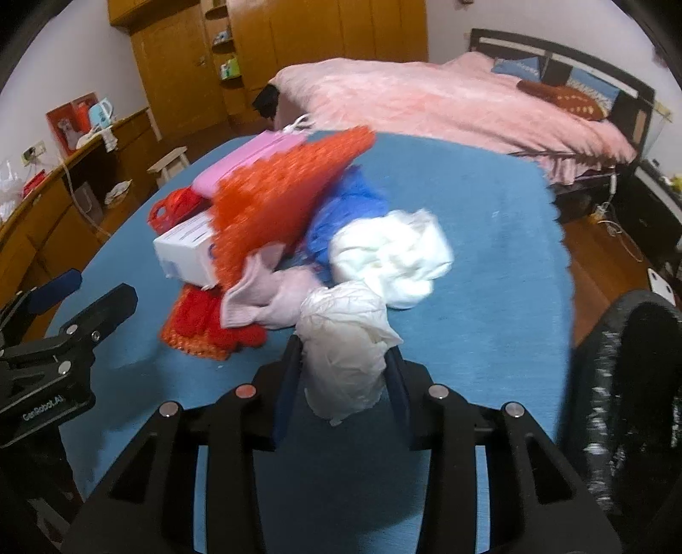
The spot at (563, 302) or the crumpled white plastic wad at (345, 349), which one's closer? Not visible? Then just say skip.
Closer: the crumpled white plastic wad at (345, 349)
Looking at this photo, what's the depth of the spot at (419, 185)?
Approximately 26.6cm.
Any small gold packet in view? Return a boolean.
false
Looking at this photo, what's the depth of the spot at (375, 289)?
The spot at (375, 289) sits about 15.1cm away.
